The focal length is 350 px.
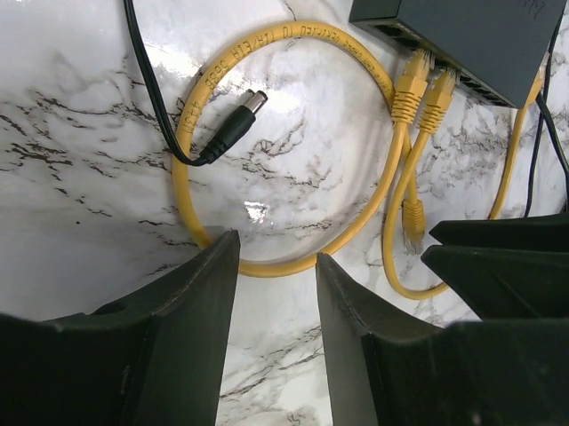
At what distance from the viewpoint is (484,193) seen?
1.010 ft

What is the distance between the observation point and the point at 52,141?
102 millimetres

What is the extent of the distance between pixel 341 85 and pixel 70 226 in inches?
4.99

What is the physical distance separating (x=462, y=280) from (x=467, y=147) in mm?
110

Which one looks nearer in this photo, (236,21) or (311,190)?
(236,21)

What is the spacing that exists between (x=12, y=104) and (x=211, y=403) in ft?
0.343

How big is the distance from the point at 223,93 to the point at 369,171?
0.328 ft

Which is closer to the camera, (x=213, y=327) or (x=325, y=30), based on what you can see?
(x=213, y=327)

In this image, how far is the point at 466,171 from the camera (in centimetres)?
27.1

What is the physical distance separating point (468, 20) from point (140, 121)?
0.155m

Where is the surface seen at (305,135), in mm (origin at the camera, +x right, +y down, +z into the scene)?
(9, -38, 160)

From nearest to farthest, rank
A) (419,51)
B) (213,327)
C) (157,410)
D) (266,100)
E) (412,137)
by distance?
(157,410) < (213,327) < (266,100) < (419,51) < (412,137)

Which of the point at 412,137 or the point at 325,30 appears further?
the point at 412,137

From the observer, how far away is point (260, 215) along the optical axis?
16.0 cm

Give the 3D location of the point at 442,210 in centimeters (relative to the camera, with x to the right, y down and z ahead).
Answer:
(12.0, -0.5, 26.9)

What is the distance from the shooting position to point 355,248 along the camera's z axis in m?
0.215

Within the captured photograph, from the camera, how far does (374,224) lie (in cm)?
21.9

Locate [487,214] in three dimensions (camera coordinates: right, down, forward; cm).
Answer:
(19.1, -0.3, 32.9)

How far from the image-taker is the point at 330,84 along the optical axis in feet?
0.521

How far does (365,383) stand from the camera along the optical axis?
0.207 feet

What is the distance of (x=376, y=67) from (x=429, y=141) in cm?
7.9

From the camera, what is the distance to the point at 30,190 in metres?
0.103

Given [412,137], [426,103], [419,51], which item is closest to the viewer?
[419,51]
